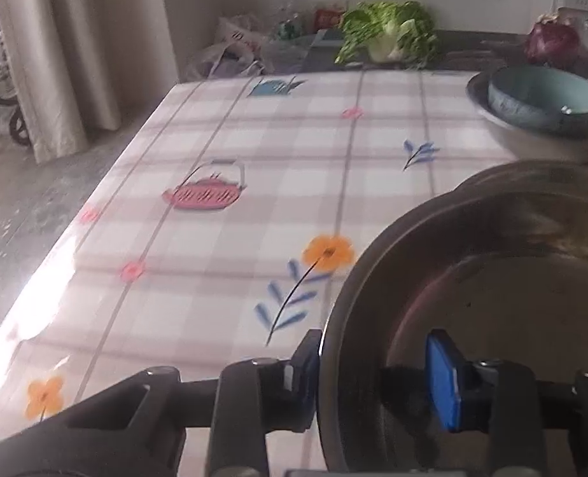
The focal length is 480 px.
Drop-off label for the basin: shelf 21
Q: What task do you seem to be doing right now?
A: I seem to be gripping the rim of a large round basin, perhaps to move it.
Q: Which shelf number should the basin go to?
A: The basin should go to shelf 21.
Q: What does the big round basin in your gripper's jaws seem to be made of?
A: It seems to be made of metal, probably stainless steel.
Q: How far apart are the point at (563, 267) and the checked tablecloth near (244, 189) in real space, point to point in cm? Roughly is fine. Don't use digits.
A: Twenty-eight centimetres.
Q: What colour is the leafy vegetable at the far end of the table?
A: Light green
